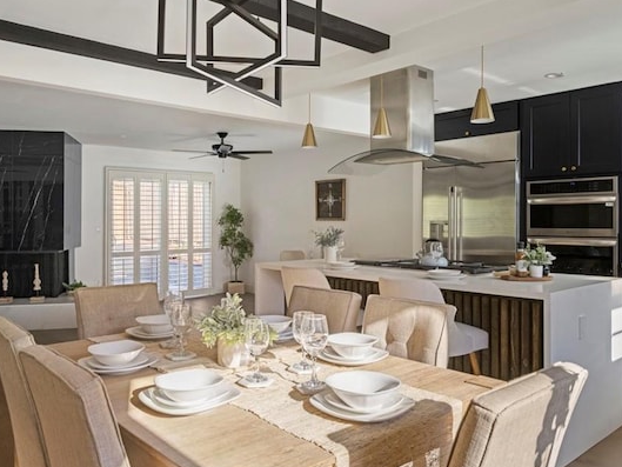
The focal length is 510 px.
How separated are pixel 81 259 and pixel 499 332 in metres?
6.66

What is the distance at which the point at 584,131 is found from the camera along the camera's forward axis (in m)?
4.61

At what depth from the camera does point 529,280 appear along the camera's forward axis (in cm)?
306

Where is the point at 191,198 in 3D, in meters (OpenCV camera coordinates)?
(-2.12, -0.62, 8.96)

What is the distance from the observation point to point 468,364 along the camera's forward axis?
10.9ft

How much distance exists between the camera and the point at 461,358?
3341 mm

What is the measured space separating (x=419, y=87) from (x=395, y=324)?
2551 millimetres

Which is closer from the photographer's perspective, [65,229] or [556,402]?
[556,402]

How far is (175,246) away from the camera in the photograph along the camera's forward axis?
346 inches

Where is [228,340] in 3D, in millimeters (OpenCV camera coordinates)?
(-277, 359, 1698)

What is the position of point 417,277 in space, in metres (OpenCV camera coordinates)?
(0.71, 0.29, 3.38)

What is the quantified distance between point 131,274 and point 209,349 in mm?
6714

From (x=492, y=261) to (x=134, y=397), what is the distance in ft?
14.5

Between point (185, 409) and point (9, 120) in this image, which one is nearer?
point (185, 409)

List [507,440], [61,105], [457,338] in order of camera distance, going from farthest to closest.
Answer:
[61,105]
[457,338]
[507,440]

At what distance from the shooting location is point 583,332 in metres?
2.82

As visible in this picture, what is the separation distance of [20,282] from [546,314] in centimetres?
641

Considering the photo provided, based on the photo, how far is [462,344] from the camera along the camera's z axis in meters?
2.77

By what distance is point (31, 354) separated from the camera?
1247 mm

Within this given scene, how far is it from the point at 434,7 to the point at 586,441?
265cm

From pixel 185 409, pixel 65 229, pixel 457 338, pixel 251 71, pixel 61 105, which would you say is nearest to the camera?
pixel 185 409

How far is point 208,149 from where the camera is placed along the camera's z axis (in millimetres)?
8285

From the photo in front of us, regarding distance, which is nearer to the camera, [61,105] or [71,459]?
[71,459]
